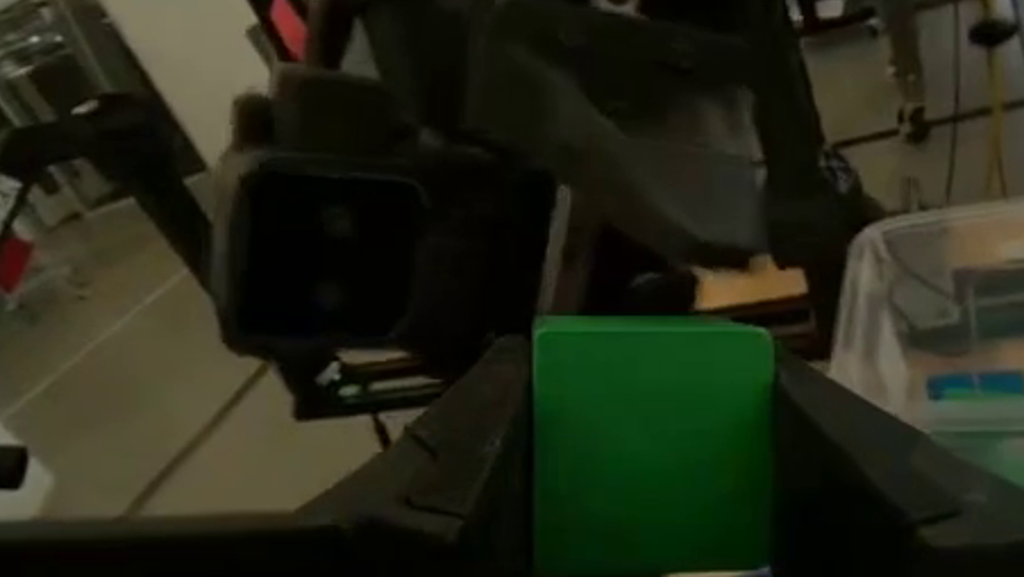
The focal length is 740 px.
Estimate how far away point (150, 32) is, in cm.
442.0
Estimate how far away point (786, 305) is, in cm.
68.0
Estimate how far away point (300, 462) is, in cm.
220.2
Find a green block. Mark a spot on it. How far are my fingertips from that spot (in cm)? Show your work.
Where the fingertips would meet: at (646, 371), depth ≈ 10.9 cm
Green block: at (650, 387), depth ≈ 8.7 cm
Forward = object depth - fingertip depth = 8.7 - 10.9 = -2.2 cm
Right of the fingertips ≈ -0.2 cm
Down from the fingertips ≈ -0.2 cm
Distance = sqrt(forward^2 + right^2 + down^2) = sqrt((-2.2)^2 + (-0.2)^2 + (-0.2)^2) = 2.2 cm
